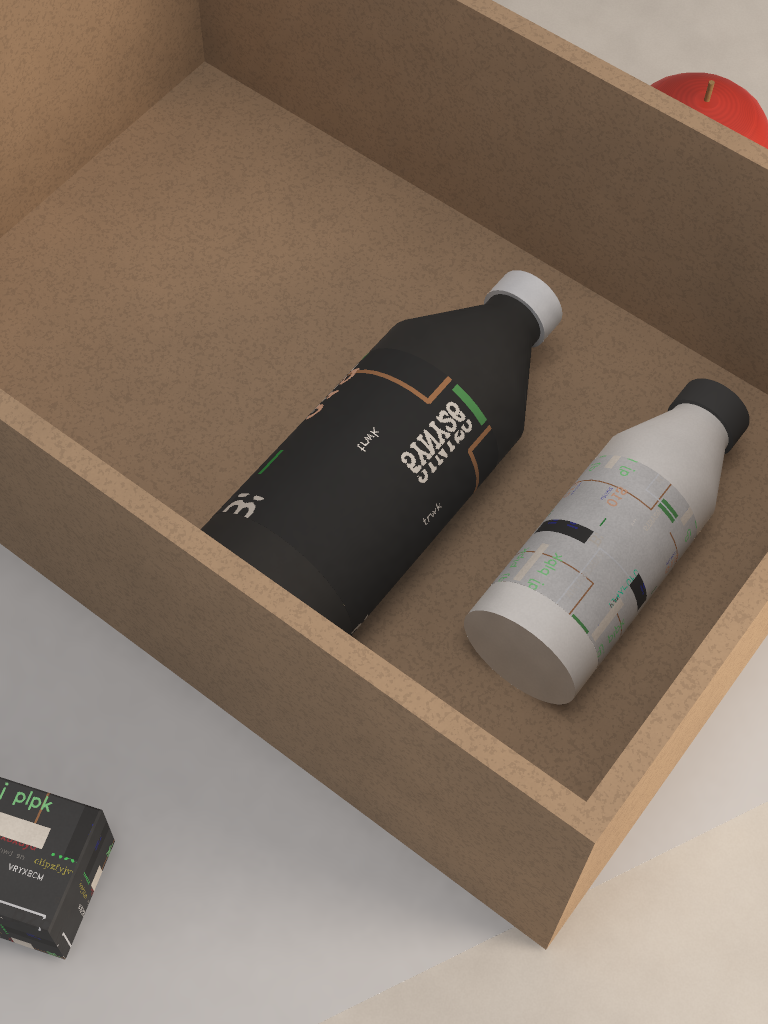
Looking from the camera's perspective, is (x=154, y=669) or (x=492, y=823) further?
(x=154, y=669)

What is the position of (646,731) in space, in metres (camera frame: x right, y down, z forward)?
(0.077, 0.065, 0.456)

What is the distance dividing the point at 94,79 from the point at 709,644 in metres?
0.388

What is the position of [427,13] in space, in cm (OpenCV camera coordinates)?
(1.8, -20.1, 62.3)

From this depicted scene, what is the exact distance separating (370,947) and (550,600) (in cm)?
13.7

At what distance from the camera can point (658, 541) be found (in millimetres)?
573

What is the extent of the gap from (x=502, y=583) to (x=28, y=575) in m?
0.189

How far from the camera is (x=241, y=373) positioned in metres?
0.658

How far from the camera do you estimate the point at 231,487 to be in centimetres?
63.0

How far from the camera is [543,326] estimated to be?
624 millimetres

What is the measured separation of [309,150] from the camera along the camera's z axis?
0.721 m

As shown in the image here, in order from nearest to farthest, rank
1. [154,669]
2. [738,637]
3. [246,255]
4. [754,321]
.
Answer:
[738,637] < [154,669] < [754,321] < [246,255]

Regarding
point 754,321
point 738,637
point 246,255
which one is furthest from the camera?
point 246,255

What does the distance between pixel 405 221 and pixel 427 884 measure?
30.4cm

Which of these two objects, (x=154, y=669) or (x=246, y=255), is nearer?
(x=154, y=669)

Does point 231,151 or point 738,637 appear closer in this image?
point 738,637

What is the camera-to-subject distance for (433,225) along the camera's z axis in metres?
0.701

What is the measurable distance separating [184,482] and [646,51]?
330 millimetres

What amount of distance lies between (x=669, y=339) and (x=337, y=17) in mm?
199

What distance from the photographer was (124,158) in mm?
716

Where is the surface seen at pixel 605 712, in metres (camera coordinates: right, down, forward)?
(0.084, 0.076, 0.585)

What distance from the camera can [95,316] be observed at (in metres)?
0.671

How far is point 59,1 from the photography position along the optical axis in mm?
634
